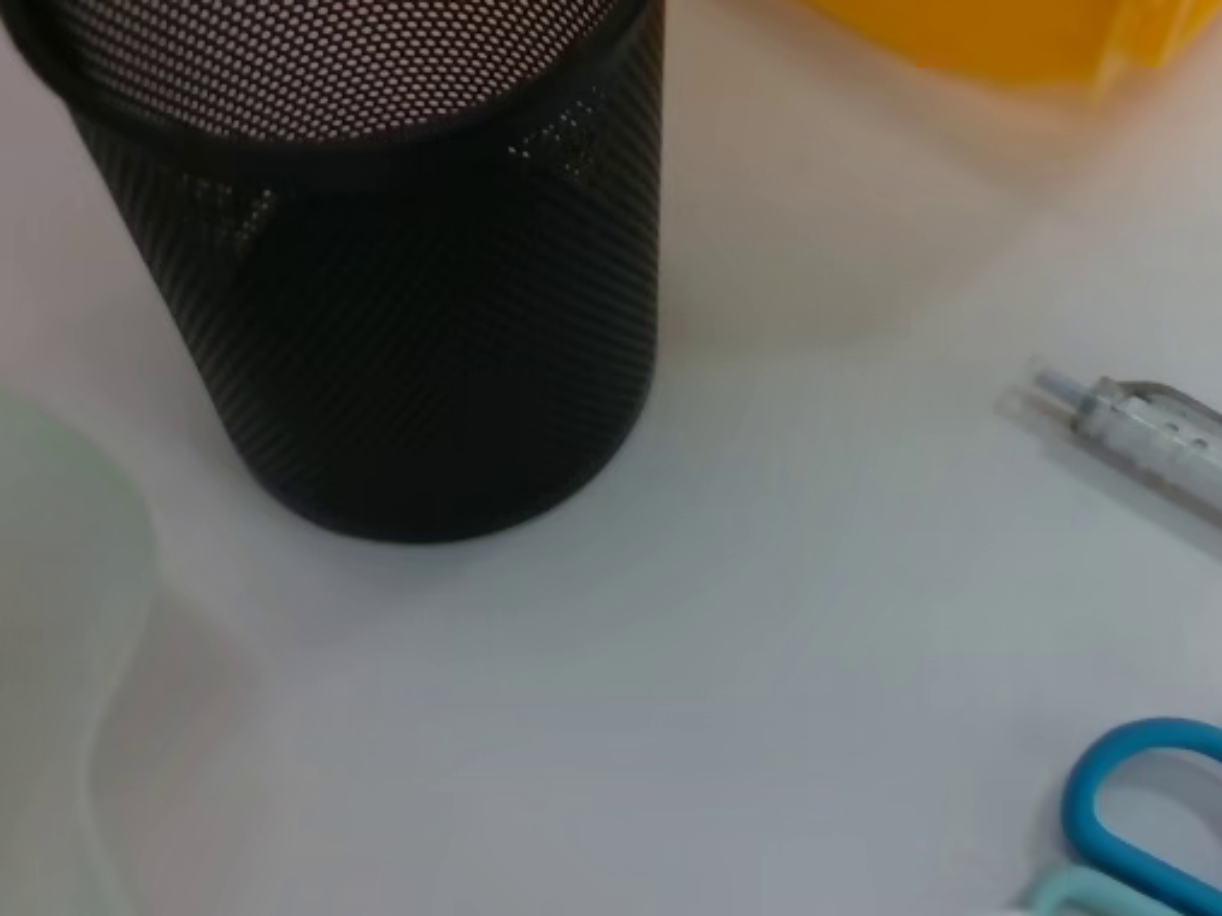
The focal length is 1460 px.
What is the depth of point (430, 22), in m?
0.201
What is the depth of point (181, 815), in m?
0.224
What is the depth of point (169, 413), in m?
0.261
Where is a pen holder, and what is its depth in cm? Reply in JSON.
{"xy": [336, 1], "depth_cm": 20.0}
